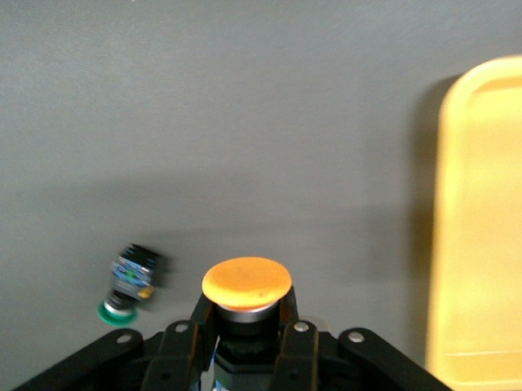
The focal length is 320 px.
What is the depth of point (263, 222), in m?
0.32
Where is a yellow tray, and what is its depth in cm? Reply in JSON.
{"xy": [474, 353], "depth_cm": 35.5}
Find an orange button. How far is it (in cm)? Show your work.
Location: (247, 283)
Endpoints: (203, 290), (289, 276)
Span in pixels = √((289 - 203)² + (290 - 276)²) = 87 px
Physical span ≈ 3.9 cm
Depth = focal length · physical span / span in pixels = 320 · 3.9 / 87 = 14.3 cm
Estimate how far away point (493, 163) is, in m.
0.29
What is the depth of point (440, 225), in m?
0.28
